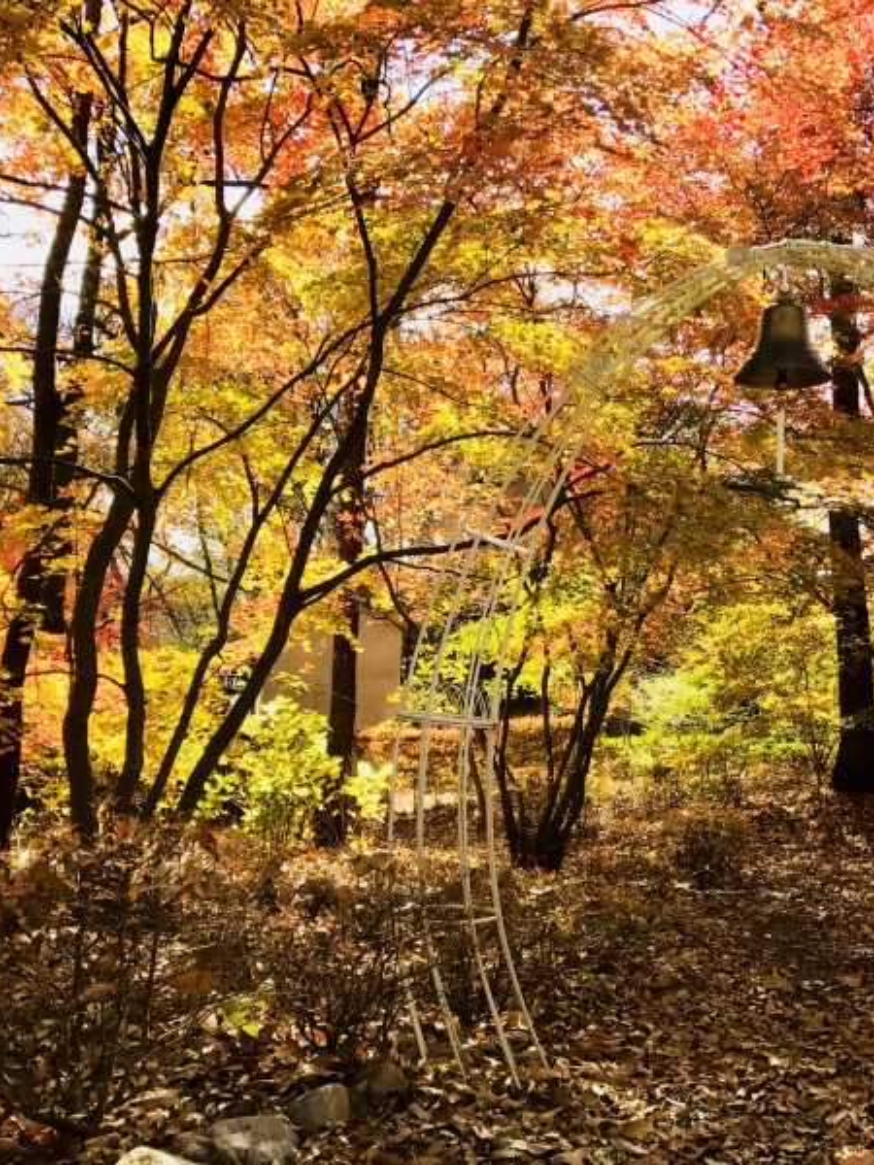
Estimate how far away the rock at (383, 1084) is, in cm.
348.4
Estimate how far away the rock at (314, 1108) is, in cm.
318.6
